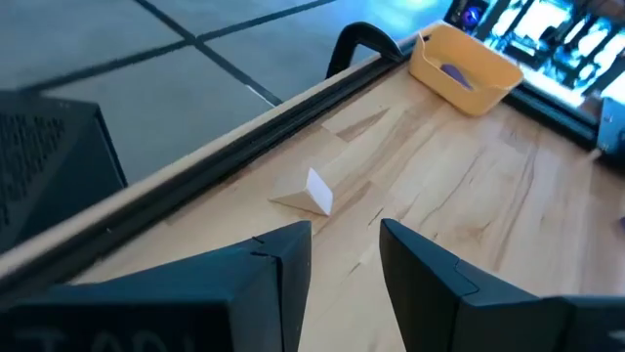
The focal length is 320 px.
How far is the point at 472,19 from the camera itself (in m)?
2.118

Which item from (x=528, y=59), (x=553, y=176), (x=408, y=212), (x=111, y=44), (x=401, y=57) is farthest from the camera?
(x=528, y=59)

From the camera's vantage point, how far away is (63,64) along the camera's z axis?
1527mm

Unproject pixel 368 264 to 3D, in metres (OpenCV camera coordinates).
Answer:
(0.046, 0.074, 0.275)

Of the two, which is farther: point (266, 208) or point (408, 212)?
point (408, 212)

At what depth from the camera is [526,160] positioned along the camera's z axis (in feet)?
1.402

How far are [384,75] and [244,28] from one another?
1947 mm

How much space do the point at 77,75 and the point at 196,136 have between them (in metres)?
0.680

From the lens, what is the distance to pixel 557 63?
235.0cm

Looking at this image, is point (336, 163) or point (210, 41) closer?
point (336, 163)

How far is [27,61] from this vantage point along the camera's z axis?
1.483 m

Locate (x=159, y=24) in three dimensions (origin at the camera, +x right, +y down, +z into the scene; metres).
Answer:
(-0.957, -0.946, 1.924)

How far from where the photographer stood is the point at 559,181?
16.34 inches

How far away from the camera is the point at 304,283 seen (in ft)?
0.285

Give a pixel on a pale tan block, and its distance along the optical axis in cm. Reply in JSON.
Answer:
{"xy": [317, 191], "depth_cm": 29.0}

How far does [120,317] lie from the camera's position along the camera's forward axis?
0.115 ft

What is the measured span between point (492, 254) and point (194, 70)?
1771mm

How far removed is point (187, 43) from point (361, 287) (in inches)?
79.21
